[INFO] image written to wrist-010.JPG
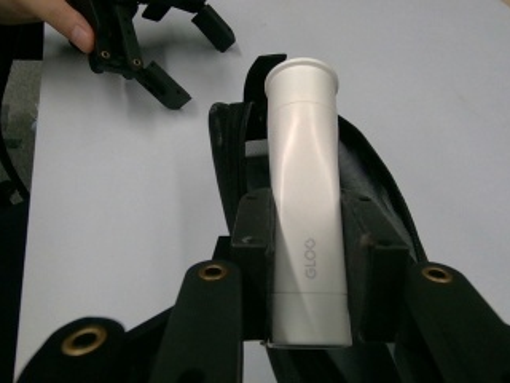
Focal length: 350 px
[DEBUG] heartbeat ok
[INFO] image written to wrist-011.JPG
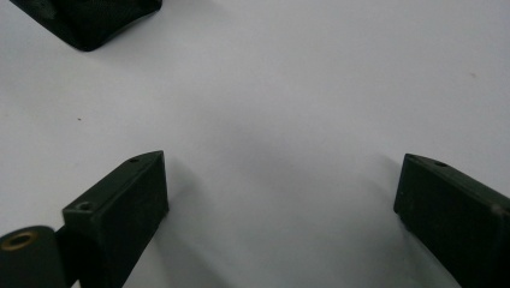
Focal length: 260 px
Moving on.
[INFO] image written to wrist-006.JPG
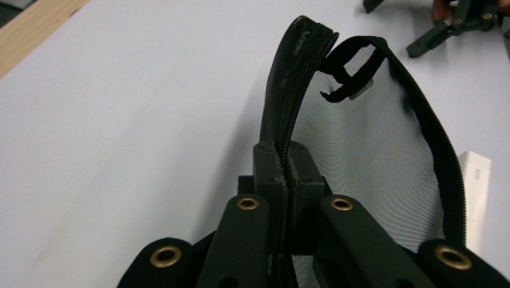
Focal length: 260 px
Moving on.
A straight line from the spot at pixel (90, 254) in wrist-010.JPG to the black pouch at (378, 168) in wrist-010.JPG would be 0.181 meters long.
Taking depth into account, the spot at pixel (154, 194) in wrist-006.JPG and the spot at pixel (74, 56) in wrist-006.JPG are 0.196 meters apart.
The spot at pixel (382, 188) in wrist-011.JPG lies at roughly 0.102 meters from the camera.
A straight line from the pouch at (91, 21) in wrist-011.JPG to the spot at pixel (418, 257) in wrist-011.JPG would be 0.170 meters long.
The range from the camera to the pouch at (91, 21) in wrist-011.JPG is 0.123 meters.
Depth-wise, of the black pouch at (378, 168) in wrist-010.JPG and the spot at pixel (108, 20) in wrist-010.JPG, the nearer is the black pouch at (378, 168) in wrist-010.JPG.
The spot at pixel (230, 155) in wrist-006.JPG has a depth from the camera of 0.227 meters.
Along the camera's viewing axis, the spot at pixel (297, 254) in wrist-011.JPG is 0.090 meters out.
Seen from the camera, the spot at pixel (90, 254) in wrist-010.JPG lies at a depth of 0.223 meters.
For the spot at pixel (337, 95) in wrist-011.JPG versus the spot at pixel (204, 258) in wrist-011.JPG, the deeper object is the spot at pixel (337, 95) in wrist-011.JPG.
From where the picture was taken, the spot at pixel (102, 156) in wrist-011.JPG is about 0.106 meters away.
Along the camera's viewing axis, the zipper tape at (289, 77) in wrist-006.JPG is 0.124 meters out.
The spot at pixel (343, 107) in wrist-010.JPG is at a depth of 0.294 meters.
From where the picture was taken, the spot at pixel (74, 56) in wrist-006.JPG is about 0.284 meters away.
